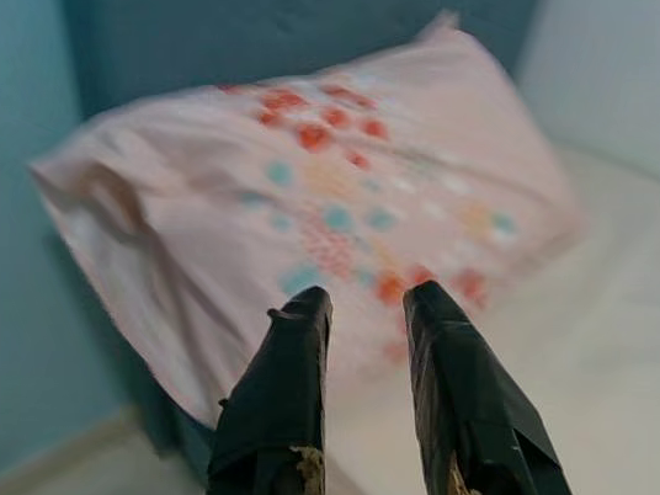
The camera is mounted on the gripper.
1. distance from the pale pink pillow at pixel (x=329, y=229) to the dark teal headboard at pixel (x=293, y=20) in meters? Number only.
0.289
2. What's the distance to the surface at (x=237, y=255) from the camera position in meters? Number only.
0.439
3. The surface at (x=414, y=168) is how far from the surface at (x=49, y=168) in meters? Number only.
0.364
